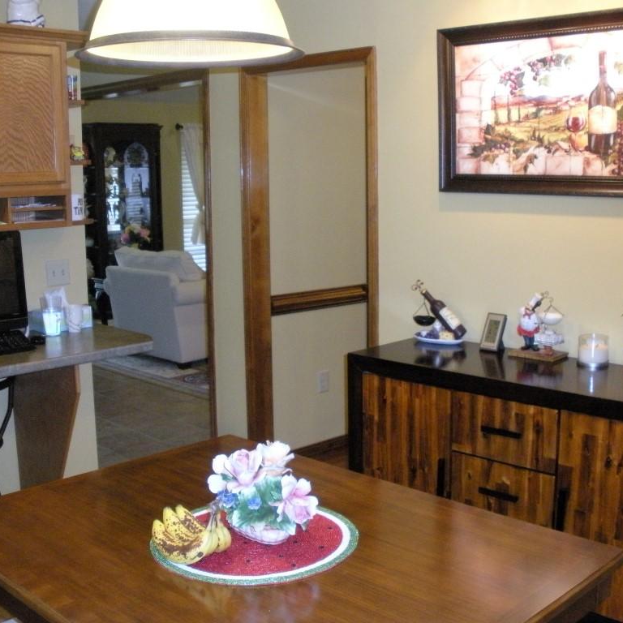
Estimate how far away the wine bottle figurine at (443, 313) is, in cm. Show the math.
Edges: (413, 286), (465, 335)
Actual size ≈ 28.8 cm
Size in the image = √((465 − 413)² + (335 − 286)²) = 71 px
Focal length ≈ 860 px
Depth = focal length × actual size ÷ size in the image = 860 × 28.8 ÷ 71 = 348.8 cm
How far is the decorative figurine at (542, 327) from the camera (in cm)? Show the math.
Edges: (540, 293), (540, 361)
Actual size ≈ 25.2 cm
Size in the image = 361 − 293 = 68 px
Depth = focal length × actual size ÷ size in the image = 860 × 25.2 ÷ 68 = 318.7 cm
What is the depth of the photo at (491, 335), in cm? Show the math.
Edges: (495, 312), (489, 352)
Actual size ≈ 15.2 cm
Size in the image = √((495 − 489)² + (352 − 312)²) = 40 px
Depth = focal length × actual size ÷ size in the image = 860 × 15.2 ÷ 40 = 326.8 cm
